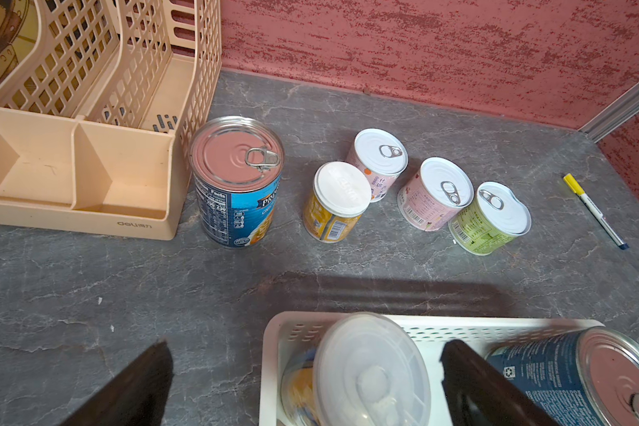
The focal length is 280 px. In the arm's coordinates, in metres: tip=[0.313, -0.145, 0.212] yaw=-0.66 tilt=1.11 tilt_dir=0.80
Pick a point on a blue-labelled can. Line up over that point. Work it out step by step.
Blue-labelled can: pixel (235, 150)
Where the gripper would land: (266, 383)
Error right in the picture ≈ -0.046 m
Error up in the picture ≈ 0.170 m
Picture right, in the arm's axes = (cos(yaw), sin(yaw)) = (cos(-0.66), sin(-0.66)) = (0.790, -0.613)
Picture up, in the arm's axes = (-sin(yaw), cos(yaw)) = (0.613, 0.790)
Move = error right × picture right + error up × picture up = -0.046 × (0.790, -0.613) + 0.170 × (0.613, 0.790) = (0.068, 0.162) m
Goal = tip + move = (0.313, -0.145) + (0.068, 0.162) = (0.381, 0.017) m
Distance to move = √(0.068² + 0.162²) = 0.176 m
Lined up to begin with (within 0.02 m)? 0.176 ≥ 0.02, so no
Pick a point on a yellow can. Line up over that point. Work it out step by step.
Yellow can: pixel (338, 202)
Where the gripper would land: (266, 383)
Error right in the picture ≈ 0.064 m
Error up in the picture ≈ 0.155 m
Picture right, in the arm's axes = (cos(yaw), sin(yaw)) = (cos(-0.66), sin(-0.66)) = (0.790, -0.613)
Picture up, in the arm's axes = (-sin(yaw), cos(yaw)) = (0.613, 0.790)
Move = error right × picture right + error up × picture up = 0.064 × (0.790, -0.613) + 0.155 × (0.613, 0.790) = (0.146, 0.083) m
Goal = tip + move = (0.313, -0.145) + (0.146, 0.083) = (0.459, -0.062) m
Distance to move = √(0.146² + 0.083²) = 0.168 m
Lined up to begin with (within 0.02 m)? 0.168 ≥ 0.02, so no
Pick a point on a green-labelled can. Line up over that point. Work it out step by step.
Green-labelled can: pixel (497, 219)
Where the gripper would land: (266, 383)
Error right in the picture ≈ 0.278 m
Error up in the picture ≈ 0.169 m
Picture right, in the arm's axes = (cos(yaw), sin(yaw)) = (cos(-0.66), sin(-0.66)) = (0.790, -0.613)
Picture up, in the arm's axes = (-sin(yaw), cos(yaw)) = (0.613, 0.790)
Move = error right × picture right + error up × picture up = 0.278 × (0.790, -0.613) + 0.169 × (0.613, 0.790) = (0.323, -0.037) m
Goal = tip + move = (0.313, -0.145) + (0.323, -0.037) = (0.636, -0.182) m
Distance to move = √(0.323² + (-0.037)²) = 0.325 m
Lined up to begin with (within 0.02 m)? 0.325 ≥ 0.02, so no
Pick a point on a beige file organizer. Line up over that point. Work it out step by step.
Beige file organizer: pixel (2, 165)
Where the gripper would land: (266, 383)
Error right in the picture ≈ -0.266 m
Error up in the picture ≈ 0.166 m
Picture right, in the arm's axes = (cos(yaw), sin(yaw)) = (cos(-0.66), sin(-0.66)) = (0.790, -0.613)
Picture up, in the arm's axes = (-sin(yaw), cos(yaw)) = (0.613, 0.790)
Move = error right × picture right + error up × picture up = -0.266 × (0.790, -0.613) + 0.166 × (0.613, 0.790) = (-0.108, 0.294) m
Goal = tip + move = (0.313, -0.145) + (-0.108, 0.294) = (0.205, 0.149) m
Distance to move = √((-0.108)² + 0.294²) = 0.313 m
Lined up to begin with (within 0.02 m)? 0.313 ≥ 0.02, so no
